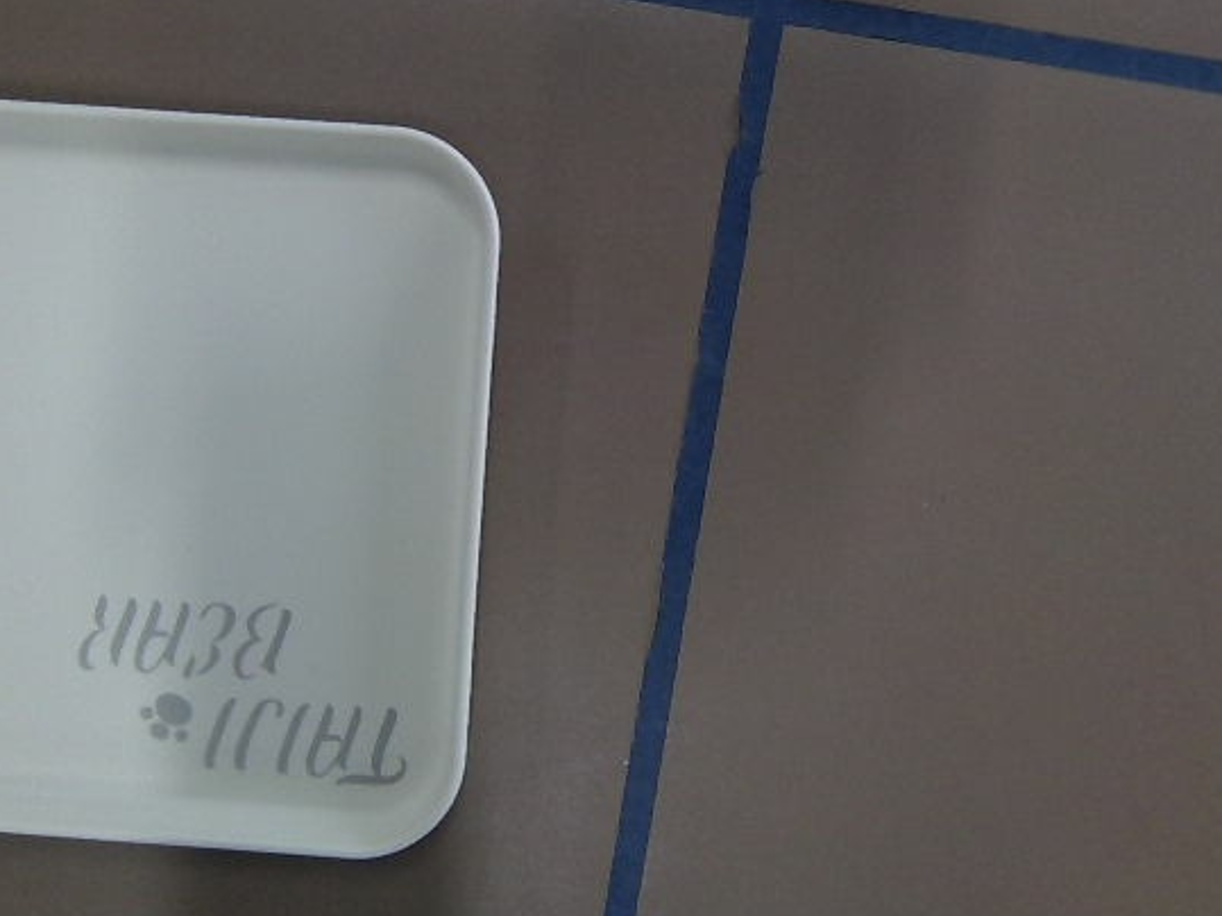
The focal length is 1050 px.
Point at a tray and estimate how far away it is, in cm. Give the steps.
Location: (182, 348)
Edges: (140, 838), (187, 114)
Apparent size = √((187 - 140)² + (838 - 114)²) = 726 px
Actual size ≈ 22.6 cm
Depth = focal length · actual size / apparent size = 1050 · 22.6 / 726 = 32.7 cm
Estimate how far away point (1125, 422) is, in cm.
33.2
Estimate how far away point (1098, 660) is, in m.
0.335
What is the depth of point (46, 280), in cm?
32.6
